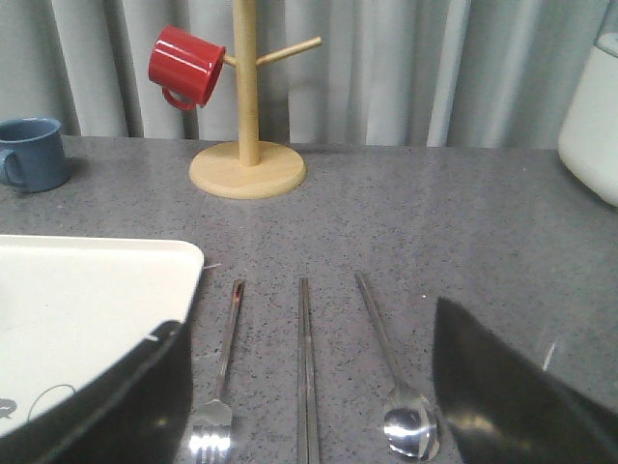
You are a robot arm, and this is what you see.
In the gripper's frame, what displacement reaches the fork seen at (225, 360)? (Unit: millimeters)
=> Left 65 millimeters, down 152 millimeters and forward 199 millimeters
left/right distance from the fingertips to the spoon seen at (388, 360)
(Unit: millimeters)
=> Right 58 millimeters
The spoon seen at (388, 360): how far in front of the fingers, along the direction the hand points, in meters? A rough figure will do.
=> 0.20 meters
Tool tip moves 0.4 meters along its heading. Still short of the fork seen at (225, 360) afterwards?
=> No
